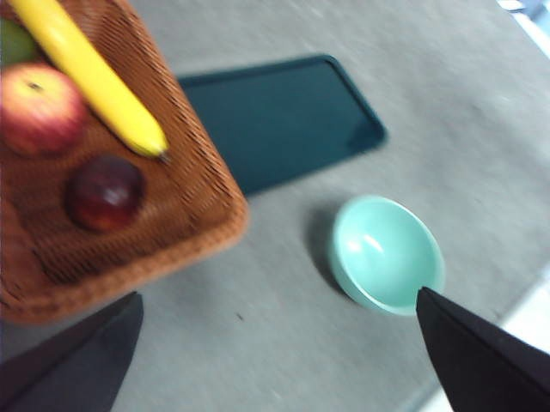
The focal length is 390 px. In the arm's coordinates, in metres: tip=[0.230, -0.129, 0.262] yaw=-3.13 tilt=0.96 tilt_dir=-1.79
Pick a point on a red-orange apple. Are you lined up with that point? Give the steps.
Red-orange apple: at (37, 106)
Going straight down, the gripper lands at: (191, 397)
Error right in the picture ≈ -0.150 m
Error up in the picture ≈ 0.185 m
Picture right, in the arm's axes = (cos(yaw), sin(yaw)) = (cos(-3.13), sin(-3.13)) = (-1.000, -0.012)
Picture up, in the arm's axes = (-sin(yaw), cos(yaw)) = (0.012, -1.000)
Move = error right × picture right + error up × picture up = -0.150 × (-1.000, -0.012) + 0.185 × (0.012, -1.000) = (0.152, -0.183) m
Target = tip + move = (0.230, -0.129) + (0.152, -0.183) = (0.382, -0.312) m
Length of the move = √(0.152² + (-0.183)²) = 0.238 m
Lined up (within 0.02 m)? 0.238 ≥ 0.02, so no
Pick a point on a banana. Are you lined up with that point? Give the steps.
Banana: at (90, 72)
Going straight down, the gripper lands at: (191, 397)
Error right in the picture ≈ -0.129 m
Error up in the picture ≈ 0.252 m
Picture right, in the arm's axes = (cos(yaw), sin(yaw)) = (cos(-3.13), sin(-3.13)) = (-1.000, -0.012)
Picture up, in the arm's axes = (-sin(yaw), cos(yaw)) = (0.012, -1.000)
Move = error right × picture right + error up × picture up = -0.129 × (-1.000, -0.012) + 0.252 × (0.012, -1.000) = (0.132, -0.250) m
Target = tip + move = (0.230, -0.129) + (0.132, -0.250) = (0.362, -0.379) m
Length of the move = √(0.132² + (-0.250)²) = 0.283 m
Lined up (within 0.02 m)? 0.283 ≥ 0.02, so no
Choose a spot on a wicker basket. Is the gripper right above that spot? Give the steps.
Wicker basket: at (202, 184)
Going straight down, the gripper lands at: (191, 397)
Error right in the picture ≈ -0.017 m, ignoring height (the point only appears right of the landing spot because of the viewpoint)
Error up in the picture ≈ 0.171 m
Picture right, in the arm's axes = (cos(yaw), sin(yaw)) = (cos(-3.13), sin(-3.13)) = (-1.000, -0.012)
Picture up, in the arm's axes = (-sin(yaw), cos(yaw)) = (0.012, -1.000)
Move = error right × picture right + error up × picture up = -0.017 × (-1.000, -0.012) + 0.171 × (0.012, -1.000) = (0.019, -0.171) m
Target = tip + move = (0.230, -0.129) + (0.019, -0.171) = (0.249, -0.300) m
Length of the move = √(0.019² + (-0.171)²) = 0.172 m
Lined up (within 0.02 m)? 0.172 ≥ 0.02, so no
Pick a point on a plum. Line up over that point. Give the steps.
Plum: at (106, 193)
Going straight down, the gripper lands at: (191, 397)
Error right in the picture ≈ -0.090 m
Error up in the picture ≈ 0.127 m
Picture right, in the arm's axes = (cos(yaw), sin(yaw)) = (cos(-3.13), sin(-3.13)) = (-1.000, -0.012)
Picture up, in the arm's axes = (-sin(yaw), cos(yaw)) = (0.012, -1.000)
Move = error right × picture right + error up × picture up = -0.090 × (-1.000, -0.012) + 0.127 × (0.012, -1.000) = (0.092, -0.126) m
Target = tip + move = (0.230, -0.129) + (0.092, -0.126) = (0.322, -0.255) m
Length of the move = √(0.092² + (-0.126)²) = 0.156 m
Already lined up (within 0.02 m)? 0.156 ≥ 0.02, so no
